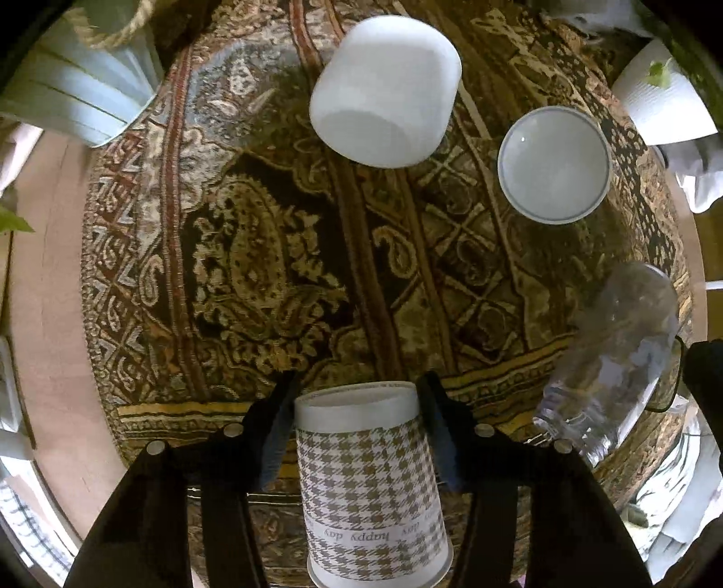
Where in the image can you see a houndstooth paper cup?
(373, 480)

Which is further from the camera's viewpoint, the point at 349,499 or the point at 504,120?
the point at 504,120

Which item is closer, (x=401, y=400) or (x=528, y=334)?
(x=401, y=400)

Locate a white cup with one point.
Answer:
(386, 91)

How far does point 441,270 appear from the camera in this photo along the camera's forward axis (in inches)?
5.77

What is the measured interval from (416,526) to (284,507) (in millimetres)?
89

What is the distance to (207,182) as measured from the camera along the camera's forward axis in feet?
0.402

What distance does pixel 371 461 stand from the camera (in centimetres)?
8.4

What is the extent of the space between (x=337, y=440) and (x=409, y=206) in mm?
121

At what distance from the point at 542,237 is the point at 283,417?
7.16 inches

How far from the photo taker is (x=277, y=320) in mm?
130

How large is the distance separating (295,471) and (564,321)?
0.191 meters

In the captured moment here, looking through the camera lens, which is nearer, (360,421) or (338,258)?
(360,421)

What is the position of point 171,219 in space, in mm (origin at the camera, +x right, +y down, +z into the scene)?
(-102, -46, 120)

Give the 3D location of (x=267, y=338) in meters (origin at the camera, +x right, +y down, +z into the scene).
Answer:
(-0.045, 0.017, 0.128)

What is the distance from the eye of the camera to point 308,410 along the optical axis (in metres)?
0.095

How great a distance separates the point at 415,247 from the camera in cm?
14.5

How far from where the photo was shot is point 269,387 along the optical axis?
0.127 metres

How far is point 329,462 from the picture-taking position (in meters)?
0.086
